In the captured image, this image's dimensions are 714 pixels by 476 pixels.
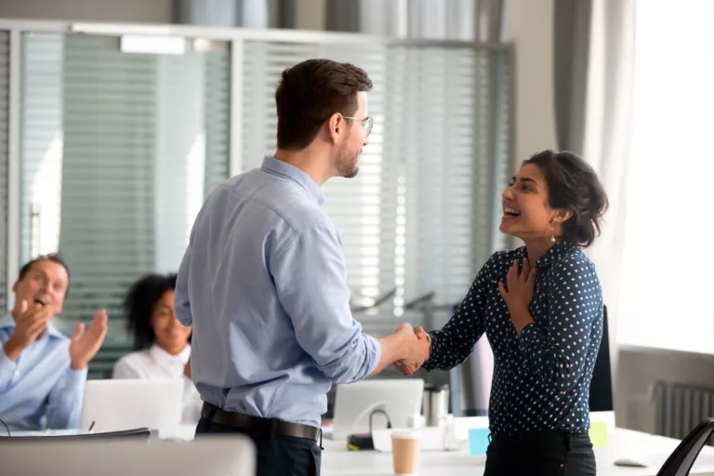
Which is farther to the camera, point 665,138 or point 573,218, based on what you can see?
point 665,138

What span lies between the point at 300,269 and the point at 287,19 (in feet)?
19.8

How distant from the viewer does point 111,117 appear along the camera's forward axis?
7.87m

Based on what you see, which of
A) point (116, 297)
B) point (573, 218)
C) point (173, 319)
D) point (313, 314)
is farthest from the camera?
point (116, 297)

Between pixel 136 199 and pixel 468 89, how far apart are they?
1823mm

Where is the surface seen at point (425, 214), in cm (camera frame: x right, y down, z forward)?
(35, -12, 836)

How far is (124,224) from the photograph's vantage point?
7.89m

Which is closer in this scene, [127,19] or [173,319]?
[173,319]

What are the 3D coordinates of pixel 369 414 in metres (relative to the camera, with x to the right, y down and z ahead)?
(0.04, 0.59, 5.49)

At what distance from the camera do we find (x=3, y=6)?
8768 millimetres

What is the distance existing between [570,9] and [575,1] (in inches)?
4.2

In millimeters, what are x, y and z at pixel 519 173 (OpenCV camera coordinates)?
(395, -157, 3998)

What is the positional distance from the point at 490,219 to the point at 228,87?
5.03ft

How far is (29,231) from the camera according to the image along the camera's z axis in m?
7.73

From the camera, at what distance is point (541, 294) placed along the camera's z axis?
3.60 metres

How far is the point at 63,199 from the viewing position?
7.79 meters

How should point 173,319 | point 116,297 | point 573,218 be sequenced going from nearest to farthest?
point 573,218 → point 173,319 → point 116,297

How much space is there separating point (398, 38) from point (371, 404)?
322 cm

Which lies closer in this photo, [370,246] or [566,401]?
[566,401]

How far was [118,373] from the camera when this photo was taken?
21.5 ft

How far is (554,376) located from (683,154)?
4.59m

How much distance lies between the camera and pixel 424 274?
8.38m

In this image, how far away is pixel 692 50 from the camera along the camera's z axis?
7.81 metres
